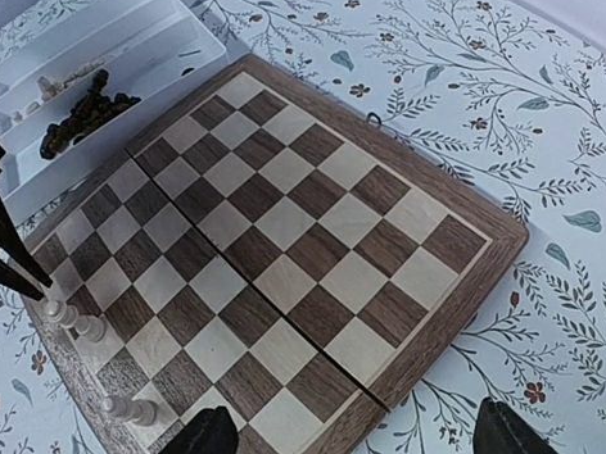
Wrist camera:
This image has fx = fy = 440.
Seen from the camera, the white two-compartment tray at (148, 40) lies at a depth of 40.3 centimetres.
Seen from the camera, the board at (280, 266) lies at a depth of 26.7 centimetres.
Seen from the wrist camera, the white two-compartment tray sits off the gripper axis vertically, at 7.1 centimetres up.
Compared with the jaws, the white two-compartment tray is off to the left.
